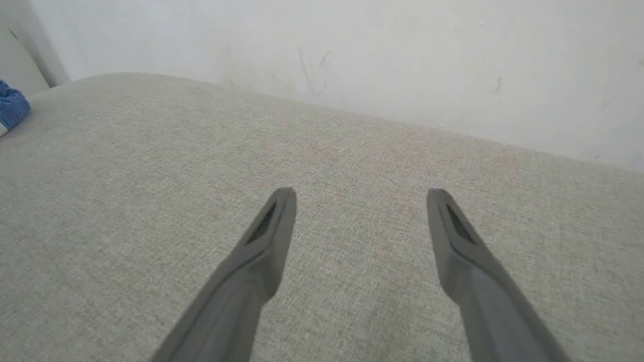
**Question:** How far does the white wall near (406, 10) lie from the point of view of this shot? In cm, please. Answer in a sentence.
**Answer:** The depth at the white wall near (406, 10) is 35.6 centimetres.

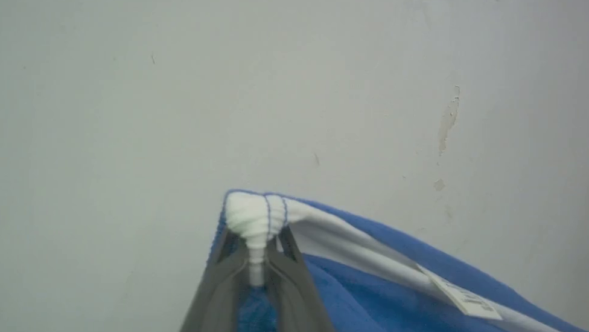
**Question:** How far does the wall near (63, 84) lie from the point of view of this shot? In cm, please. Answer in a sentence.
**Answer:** The depth at the wall near (63, 84) is 25.4 centimetres.

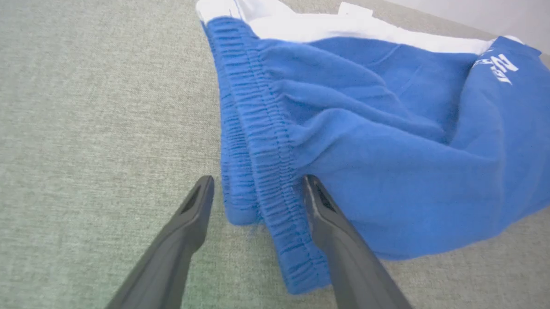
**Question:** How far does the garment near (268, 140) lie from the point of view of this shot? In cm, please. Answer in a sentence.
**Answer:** The depth at the garment near (268, 140) is 8.9 centimetres.

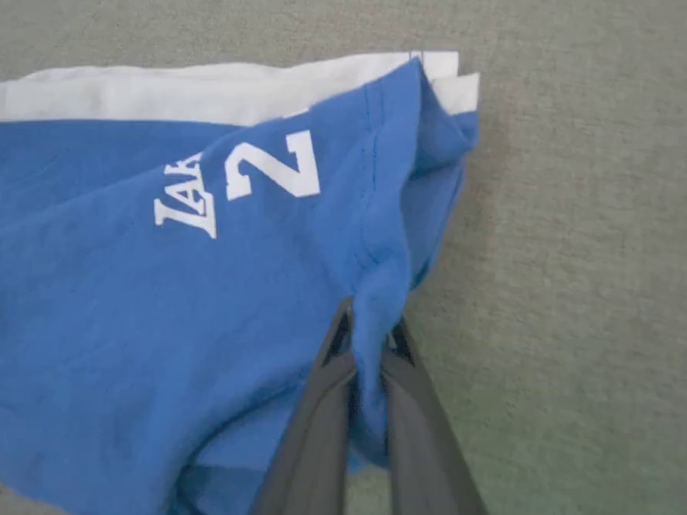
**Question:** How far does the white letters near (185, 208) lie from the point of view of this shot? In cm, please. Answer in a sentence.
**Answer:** The depth at the white letters near (185, 208) is 12.3 centimetres.

